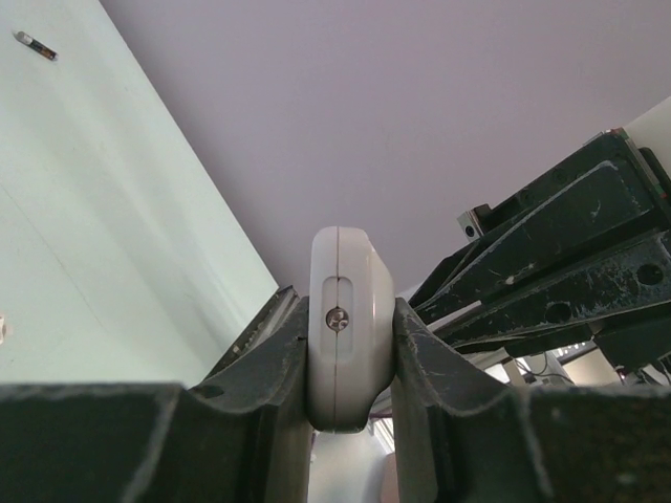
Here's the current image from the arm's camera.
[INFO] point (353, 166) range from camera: 31.6 inches
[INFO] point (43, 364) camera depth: 12.6 inches
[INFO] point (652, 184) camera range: 5.8 inches
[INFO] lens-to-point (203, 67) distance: 31.4 inches
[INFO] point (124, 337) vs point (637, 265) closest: point (637, 265)
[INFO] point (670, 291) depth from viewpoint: 5.5 inches
